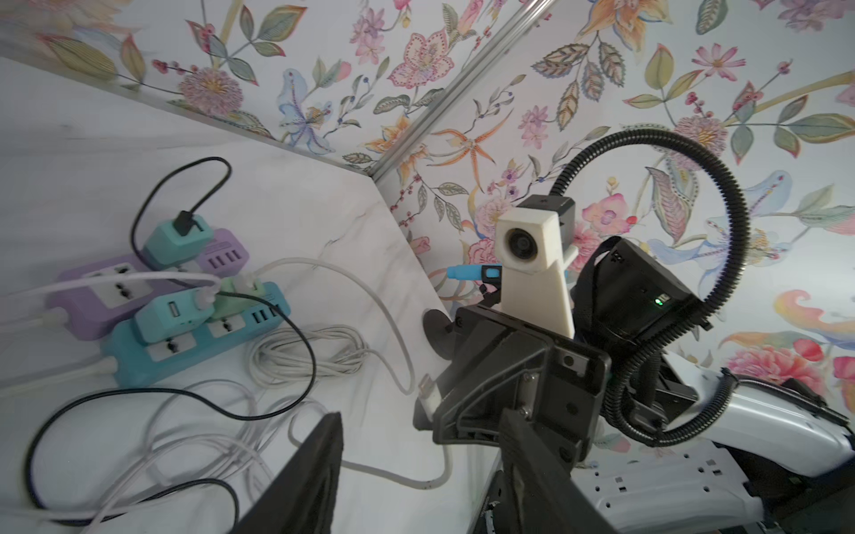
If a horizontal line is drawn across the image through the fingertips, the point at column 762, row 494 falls below it.
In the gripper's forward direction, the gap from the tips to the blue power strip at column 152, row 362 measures 12.3 centimeters.
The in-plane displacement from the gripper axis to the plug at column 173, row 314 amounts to 19.8 centimeters left and 5.5 centimeters down.
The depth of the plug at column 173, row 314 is 23.8 centimeters.
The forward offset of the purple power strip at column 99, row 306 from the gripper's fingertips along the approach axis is 13.6 centimeters.
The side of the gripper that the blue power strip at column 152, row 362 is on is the left.
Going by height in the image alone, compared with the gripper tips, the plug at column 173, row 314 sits higher.
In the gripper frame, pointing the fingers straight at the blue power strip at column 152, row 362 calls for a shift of 22.3 centimeters left and 9.4 centimeters down.
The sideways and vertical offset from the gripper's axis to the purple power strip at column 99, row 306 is 26.0 centimeters left and 5.2 centimeters down.
